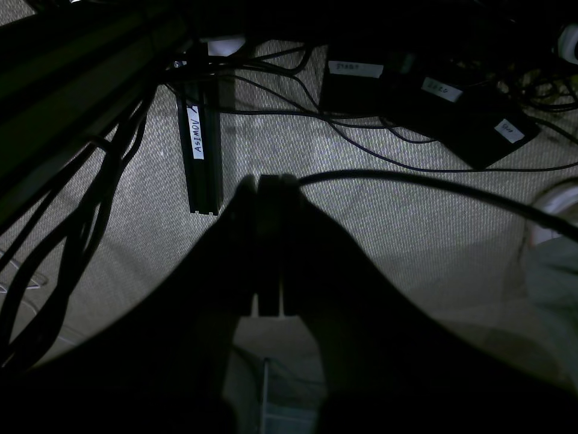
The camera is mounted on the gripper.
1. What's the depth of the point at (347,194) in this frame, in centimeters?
70.1
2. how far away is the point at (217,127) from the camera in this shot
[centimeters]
61.2
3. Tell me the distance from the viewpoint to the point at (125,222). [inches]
30.5
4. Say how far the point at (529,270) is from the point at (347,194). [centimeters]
47.9
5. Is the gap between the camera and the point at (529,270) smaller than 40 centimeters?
No
